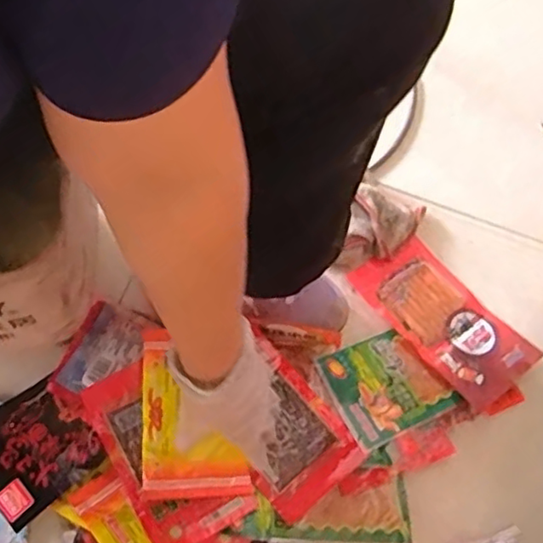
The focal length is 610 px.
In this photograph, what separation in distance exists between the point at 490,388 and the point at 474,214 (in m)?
0.225

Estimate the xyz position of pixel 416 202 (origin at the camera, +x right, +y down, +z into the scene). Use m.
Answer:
(0.174, -0.084, 0.759)

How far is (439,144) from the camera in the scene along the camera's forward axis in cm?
80.7

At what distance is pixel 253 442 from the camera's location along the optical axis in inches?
20.70

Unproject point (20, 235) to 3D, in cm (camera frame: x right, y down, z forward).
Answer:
(-17.9, -2.6, 42.3)

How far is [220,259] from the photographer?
338 mm

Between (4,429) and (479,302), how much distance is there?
0.530 m

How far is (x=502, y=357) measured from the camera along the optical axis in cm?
67.8

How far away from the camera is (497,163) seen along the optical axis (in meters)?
0.808

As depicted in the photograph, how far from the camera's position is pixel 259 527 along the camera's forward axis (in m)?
0.584

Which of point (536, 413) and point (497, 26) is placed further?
point (497, 26)

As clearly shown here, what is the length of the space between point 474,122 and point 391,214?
0.710ft

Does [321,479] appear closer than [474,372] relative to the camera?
Yes

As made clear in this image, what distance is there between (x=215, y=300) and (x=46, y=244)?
14.6cm

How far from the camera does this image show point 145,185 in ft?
0.907

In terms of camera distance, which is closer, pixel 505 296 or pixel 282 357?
pixel 282 357

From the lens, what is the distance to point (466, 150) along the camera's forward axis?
80.9 centimetres

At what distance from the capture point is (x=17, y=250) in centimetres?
42.1

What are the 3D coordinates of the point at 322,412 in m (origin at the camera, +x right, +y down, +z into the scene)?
(0.050, 0.142, 0.626)

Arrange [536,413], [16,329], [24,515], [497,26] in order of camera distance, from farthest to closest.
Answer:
[497,26]
[536,413]
[24,515]
[16,329]

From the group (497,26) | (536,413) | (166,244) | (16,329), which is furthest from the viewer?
(497,26)

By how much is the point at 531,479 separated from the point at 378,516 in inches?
6.86
